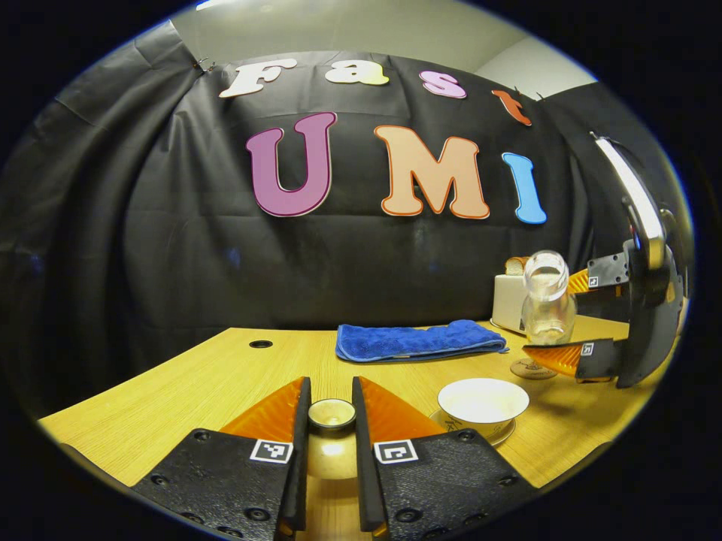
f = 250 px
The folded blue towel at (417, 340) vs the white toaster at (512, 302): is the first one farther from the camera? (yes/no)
No
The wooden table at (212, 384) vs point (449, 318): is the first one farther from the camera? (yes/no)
No
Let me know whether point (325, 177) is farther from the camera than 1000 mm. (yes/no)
No
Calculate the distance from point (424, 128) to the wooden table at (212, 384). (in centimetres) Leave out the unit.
90.6
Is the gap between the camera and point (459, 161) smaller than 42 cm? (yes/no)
No
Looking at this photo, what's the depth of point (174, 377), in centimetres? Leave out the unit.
25.1
